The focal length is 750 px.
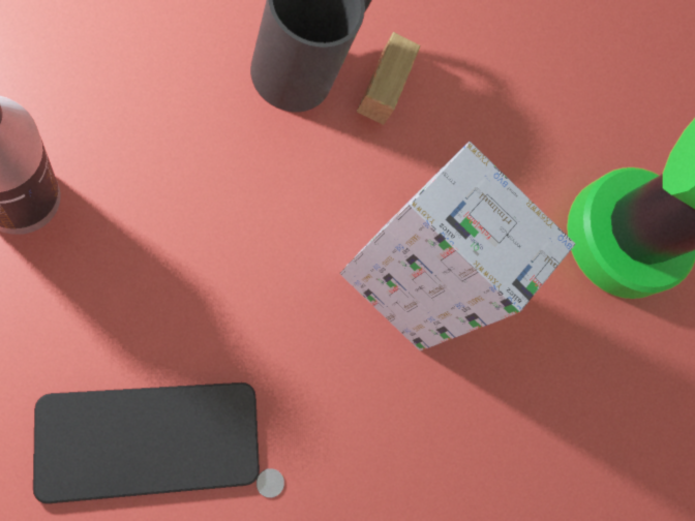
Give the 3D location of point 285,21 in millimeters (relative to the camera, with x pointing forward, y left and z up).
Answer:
(625, 51, 199)

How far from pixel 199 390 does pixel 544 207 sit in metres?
0.343

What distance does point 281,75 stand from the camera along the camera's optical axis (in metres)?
0.587

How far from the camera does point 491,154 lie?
0.677 meters

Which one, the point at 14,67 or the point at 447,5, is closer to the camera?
the point at 14,67

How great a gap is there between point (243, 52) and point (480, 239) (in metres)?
0.305

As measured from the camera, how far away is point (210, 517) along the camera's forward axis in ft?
1.795

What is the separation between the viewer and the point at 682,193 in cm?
52.0

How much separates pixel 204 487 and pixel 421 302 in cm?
20.6

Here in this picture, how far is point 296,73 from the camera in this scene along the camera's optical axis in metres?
0.577

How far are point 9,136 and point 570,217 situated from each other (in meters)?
0.459

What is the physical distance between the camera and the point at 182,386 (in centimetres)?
55.8

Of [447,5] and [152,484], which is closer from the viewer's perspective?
[152,484]

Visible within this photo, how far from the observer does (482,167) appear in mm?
462

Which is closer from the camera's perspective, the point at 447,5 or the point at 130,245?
the point at 130,245

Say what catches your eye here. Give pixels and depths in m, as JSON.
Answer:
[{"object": "phone", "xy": [144, 441], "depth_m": 0.541}, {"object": "block", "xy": [389, 79], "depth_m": 0.633}, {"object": "box", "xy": [458, 253], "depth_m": 0.445}]

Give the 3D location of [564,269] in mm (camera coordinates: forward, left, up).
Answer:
(666, -192, -8)

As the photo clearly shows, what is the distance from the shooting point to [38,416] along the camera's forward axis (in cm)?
52.9
